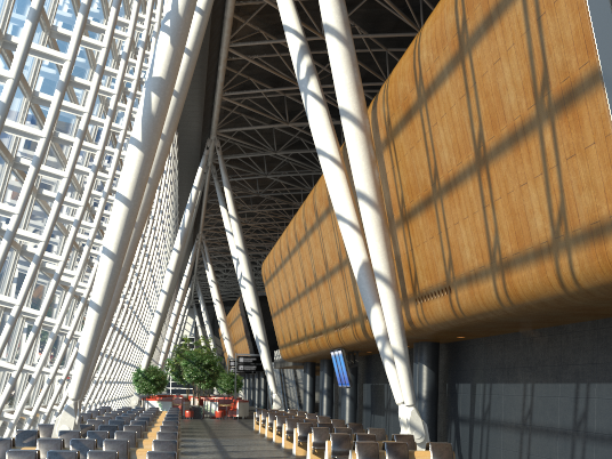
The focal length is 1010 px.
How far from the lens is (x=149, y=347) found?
53434 mm

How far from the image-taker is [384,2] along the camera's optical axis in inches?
1709

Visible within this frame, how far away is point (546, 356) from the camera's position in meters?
18.7

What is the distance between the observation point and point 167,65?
2091 cm

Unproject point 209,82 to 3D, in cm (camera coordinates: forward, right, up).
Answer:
(4352, -396, 592)

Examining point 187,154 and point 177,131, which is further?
point 187,154

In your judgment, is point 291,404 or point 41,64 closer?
point 41,64

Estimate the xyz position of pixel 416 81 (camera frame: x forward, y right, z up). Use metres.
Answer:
(18.35, 1.94, 2.54)

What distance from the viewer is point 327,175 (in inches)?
975

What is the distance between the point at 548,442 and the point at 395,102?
7.11 meters

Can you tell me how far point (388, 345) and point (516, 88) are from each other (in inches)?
419

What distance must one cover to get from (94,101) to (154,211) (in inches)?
853

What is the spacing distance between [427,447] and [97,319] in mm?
7579

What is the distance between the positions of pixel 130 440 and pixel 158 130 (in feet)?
20.5

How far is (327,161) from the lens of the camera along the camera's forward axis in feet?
81.4

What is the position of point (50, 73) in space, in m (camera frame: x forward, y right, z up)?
(18.71, -4.49, 2.68)

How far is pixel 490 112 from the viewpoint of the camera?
14964 millimetres

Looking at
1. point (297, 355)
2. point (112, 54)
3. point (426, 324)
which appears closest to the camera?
point (426, 324)

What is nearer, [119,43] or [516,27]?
[516,27]

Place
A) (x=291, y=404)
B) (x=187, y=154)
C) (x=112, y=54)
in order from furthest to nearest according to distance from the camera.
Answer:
(x=291, y=404) > (x=187, y=154) > (x=112, y=54)

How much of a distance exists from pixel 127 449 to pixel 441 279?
666cm

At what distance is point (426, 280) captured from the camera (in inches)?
794

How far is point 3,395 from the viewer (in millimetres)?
18977
